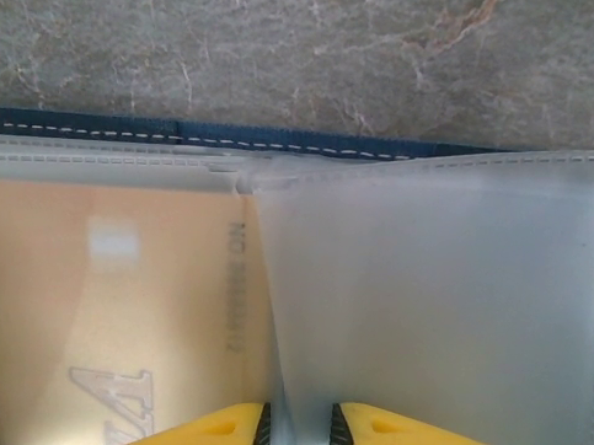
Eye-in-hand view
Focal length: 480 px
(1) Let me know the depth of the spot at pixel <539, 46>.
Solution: 7.4 centimeters
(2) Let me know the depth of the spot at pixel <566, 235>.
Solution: 7.6 centimeters
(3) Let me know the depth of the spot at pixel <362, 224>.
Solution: 7.9 centimeters
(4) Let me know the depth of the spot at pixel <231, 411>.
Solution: 8.3 centimeters
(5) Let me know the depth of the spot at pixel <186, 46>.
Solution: 8.5 centimeters
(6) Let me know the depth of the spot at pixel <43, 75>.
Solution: 9.2 centimeters
